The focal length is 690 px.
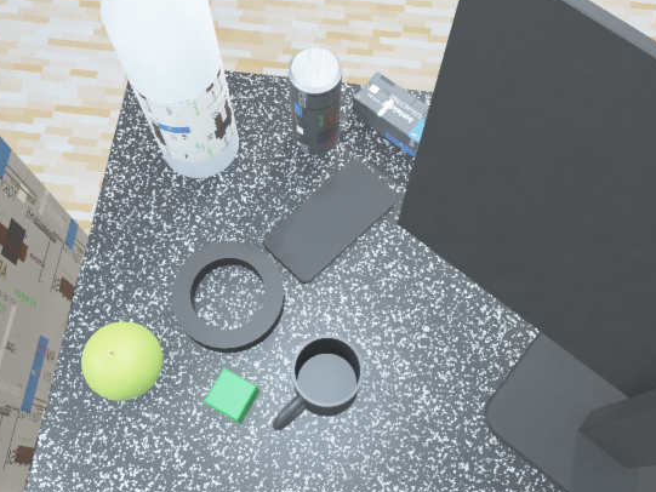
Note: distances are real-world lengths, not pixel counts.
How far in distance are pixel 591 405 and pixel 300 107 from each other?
16.23 inches

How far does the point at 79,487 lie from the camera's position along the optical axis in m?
0.652

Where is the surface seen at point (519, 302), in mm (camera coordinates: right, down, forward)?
(167, 49, 598)

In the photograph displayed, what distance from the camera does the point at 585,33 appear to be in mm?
321

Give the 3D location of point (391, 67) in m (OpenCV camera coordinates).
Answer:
(0.159, -0.454, 1.745)

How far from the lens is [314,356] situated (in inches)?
27.33

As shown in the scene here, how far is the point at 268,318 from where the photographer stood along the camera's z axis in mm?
687

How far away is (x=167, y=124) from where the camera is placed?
0.660m

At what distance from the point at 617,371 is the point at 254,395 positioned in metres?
0.328

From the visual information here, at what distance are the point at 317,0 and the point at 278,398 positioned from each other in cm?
138.6

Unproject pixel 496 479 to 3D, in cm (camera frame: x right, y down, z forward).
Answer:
(16.2, 22.5, 65.9)

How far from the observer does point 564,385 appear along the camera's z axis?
68.1 cm

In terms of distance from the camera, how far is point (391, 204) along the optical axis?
0.750m

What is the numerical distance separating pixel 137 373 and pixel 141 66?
27.6 centimetres

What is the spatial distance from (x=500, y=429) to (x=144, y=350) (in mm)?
349

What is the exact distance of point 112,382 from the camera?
2.052 feet

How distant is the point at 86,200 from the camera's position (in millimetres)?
1608
